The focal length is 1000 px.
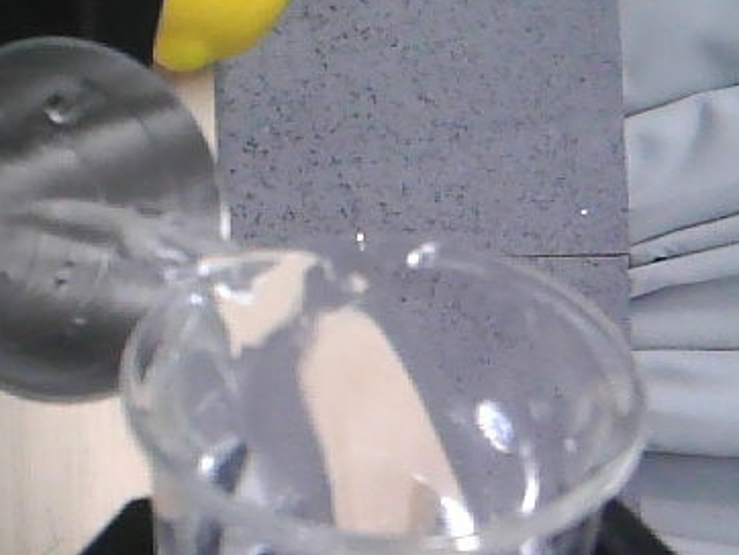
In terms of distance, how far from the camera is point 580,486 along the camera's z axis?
0.100 m

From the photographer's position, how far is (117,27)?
0.488ft

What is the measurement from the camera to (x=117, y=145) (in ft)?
0.460

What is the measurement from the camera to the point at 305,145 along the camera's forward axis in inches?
16.26

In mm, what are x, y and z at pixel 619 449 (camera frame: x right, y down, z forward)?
(25, 18, 101)

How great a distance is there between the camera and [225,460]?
0.118m

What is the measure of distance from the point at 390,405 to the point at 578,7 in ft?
1.597

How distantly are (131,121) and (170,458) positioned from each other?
59mm

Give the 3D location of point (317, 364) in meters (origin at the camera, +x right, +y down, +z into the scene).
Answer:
(-0.006, 0.010, 0.119)

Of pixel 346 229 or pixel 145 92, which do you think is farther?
pixel 346 229

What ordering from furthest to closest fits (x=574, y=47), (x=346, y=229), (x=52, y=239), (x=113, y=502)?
(x=574, y=47) → (x=346, y=229) → (x=113, y=502) → (x=52, y=239)

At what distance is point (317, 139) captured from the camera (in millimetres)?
418

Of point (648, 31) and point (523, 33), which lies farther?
point (648, 31)

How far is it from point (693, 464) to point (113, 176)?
0.512 meters

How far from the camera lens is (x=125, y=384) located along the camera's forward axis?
107mm

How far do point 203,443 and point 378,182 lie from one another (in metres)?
0.335

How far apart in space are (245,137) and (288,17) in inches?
2.26

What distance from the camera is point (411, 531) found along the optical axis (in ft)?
0.431

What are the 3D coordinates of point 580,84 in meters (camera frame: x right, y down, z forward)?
(0.119, -0.108, 0.563)

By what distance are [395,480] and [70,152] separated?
6.2 cm

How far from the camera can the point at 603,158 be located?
577 millimetres

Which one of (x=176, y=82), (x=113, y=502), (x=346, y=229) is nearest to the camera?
(x=113, y=502)

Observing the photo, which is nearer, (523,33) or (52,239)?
(52,239)
